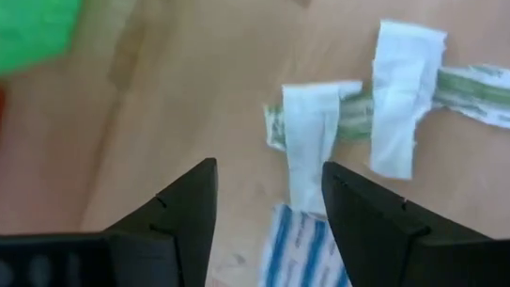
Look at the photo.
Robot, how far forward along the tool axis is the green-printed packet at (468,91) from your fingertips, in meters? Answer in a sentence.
Looking down the gripper's axis, the fingertips are behind the green-printed packet at (468,91) by 0.017 meters.
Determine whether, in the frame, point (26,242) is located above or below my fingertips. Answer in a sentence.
Point (26,242) appears below the fingertips in the frame.
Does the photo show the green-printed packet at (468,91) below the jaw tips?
No.
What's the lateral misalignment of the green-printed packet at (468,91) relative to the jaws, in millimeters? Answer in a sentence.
The left/right displacement of the green-printed packet at (468,91) relative to the tool tip is 76 millimeters to the right.
